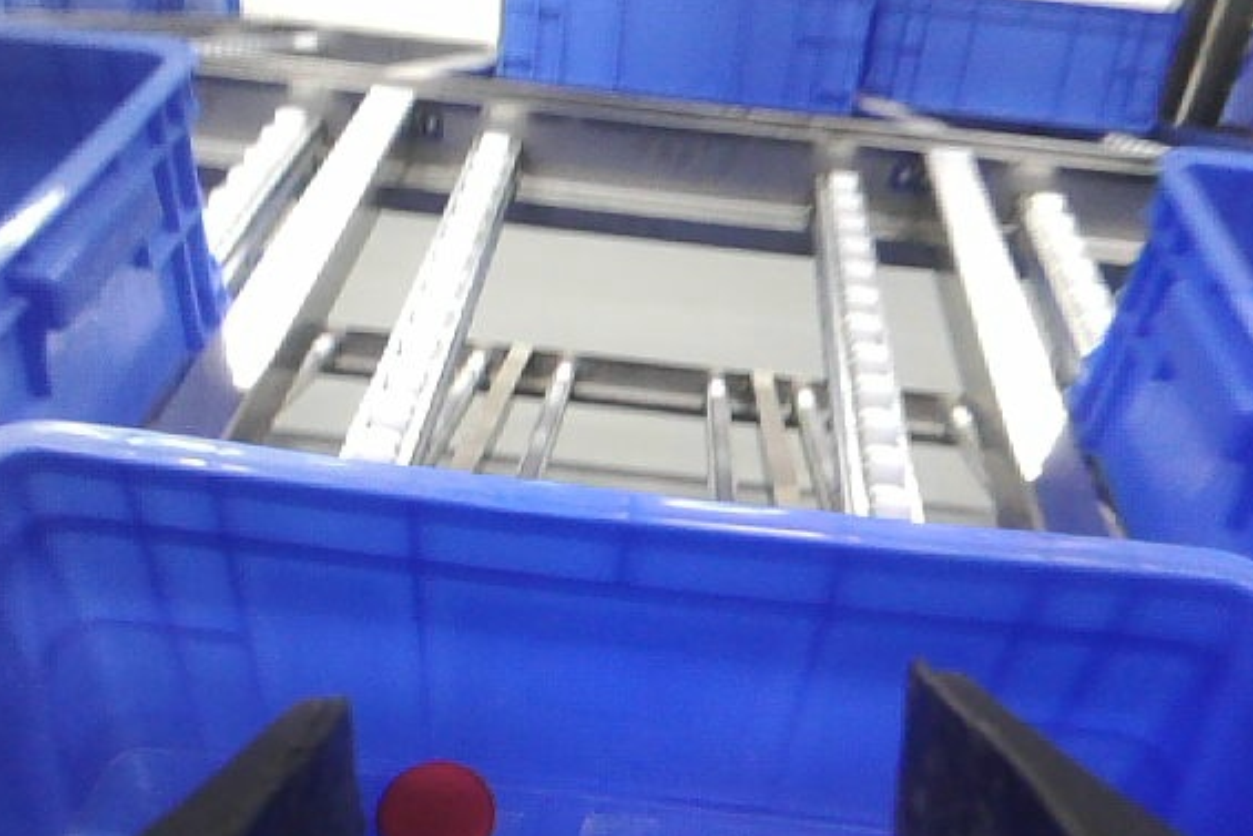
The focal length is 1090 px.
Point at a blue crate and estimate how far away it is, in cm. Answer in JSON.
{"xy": [732, 32], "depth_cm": 126.3}
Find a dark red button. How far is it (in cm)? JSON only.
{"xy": [437, 808], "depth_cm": 36.0}
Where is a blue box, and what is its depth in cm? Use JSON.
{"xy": [1196, 404], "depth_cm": 51.8}
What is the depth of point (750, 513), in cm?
35.0
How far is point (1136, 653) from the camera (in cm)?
36.8
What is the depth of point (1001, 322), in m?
0.740
